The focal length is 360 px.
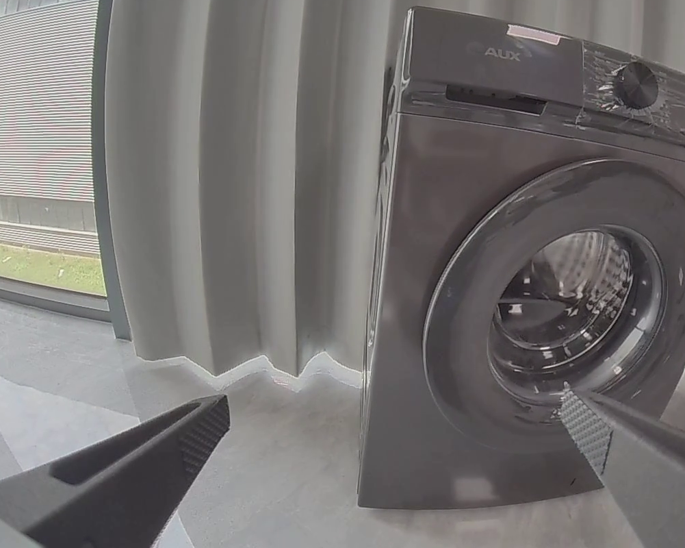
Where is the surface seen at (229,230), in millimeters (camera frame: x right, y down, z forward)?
(-271, -99, 839)

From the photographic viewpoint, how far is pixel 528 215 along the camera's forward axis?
1.261 ft

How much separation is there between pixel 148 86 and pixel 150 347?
2.284 ft

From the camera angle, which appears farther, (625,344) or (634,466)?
(625,344)

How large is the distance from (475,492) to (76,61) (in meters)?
1.537

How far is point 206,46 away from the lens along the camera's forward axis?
64.0 centimetres

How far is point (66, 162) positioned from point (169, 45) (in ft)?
2.156

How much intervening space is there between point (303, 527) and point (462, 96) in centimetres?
75.6

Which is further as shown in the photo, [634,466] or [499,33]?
[499,33]

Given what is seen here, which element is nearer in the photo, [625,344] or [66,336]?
[625,344]

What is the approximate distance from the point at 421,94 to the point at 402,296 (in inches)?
9.62

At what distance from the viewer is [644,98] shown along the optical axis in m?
0.302

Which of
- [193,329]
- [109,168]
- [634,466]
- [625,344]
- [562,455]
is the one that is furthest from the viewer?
[193,329]

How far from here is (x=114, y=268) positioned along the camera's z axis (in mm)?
966

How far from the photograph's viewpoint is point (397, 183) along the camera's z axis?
39.3 centimetres

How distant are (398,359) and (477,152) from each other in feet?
0.956

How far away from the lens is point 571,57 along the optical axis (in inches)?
12.22

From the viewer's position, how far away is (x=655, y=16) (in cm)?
58.3

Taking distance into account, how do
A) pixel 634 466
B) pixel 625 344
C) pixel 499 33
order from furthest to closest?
pixel 625 344 → pixel 499 33 → pixel 634 466

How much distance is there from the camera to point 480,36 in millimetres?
315

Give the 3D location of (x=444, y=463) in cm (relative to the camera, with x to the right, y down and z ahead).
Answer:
(16.7, 33.3, 57.3)

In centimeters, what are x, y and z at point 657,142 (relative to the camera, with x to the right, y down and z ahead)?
(40.5, -15.7, 33.1)

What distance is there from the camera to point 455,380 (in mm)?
451
